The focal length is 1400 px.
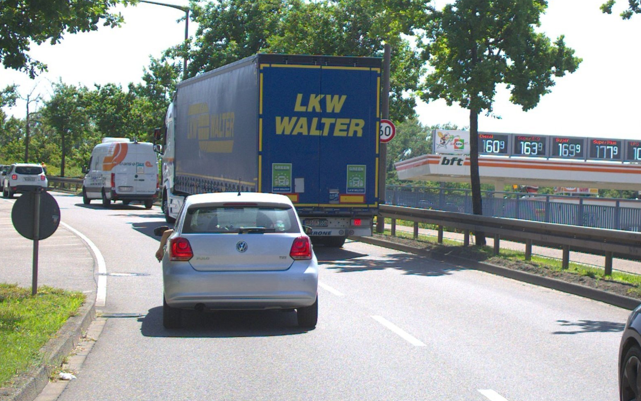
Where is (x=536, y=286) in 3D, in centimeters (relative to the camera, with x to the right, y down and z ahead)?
(322, 128, 2092)

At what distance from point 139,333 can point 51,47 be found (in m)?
4.50

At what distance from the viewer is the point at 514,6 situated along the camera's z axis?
29.0m

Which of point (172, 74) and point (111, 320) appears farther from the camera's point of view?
point (172, 74)

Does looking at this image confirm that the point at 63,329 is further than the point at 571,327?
No

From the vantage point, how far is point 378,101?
28415 mm

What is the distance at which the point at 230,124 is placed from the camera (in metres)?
33.3

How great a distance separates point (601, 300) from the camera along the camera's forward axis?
737 inches

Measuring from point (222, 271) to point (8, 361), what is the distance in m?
3.80

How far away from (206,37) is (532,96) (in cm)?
2701

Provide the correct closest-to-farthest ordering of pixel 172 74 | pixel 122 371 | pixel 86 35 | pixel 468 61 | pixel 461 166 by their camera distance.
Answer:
1. pixel 122 371
2. pixel 86 35
3. pixel 468 61
4. pixel 461 166
5. pixel 172 74

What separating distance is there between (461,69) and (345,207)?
3.70 m

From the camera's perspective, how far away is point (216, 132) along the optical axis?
1402 inches

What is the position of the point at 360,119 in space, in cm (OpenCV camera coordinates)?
(81, -163, 2839)

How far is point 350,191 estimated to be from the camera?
1117 inches

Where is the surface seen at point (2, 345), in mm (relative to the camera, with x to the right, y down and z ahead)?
(-2727, 1232, 12065)

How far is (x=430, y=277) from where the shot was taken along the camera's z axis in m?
22.6

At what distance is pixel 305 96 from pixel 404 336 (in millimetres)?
14084

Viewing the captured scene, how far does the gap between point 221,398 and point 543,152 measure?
52.0 metres

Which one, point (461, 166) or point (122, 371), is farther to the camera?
point (461, 166)

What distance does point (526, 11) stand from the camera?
90.3 feet

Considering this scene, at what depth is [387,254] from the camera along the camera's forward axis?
2870 centimetres

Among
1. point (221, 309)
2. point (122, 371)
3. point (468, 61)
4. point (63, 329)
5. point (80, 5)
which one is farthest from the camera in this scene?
point (468, 61)
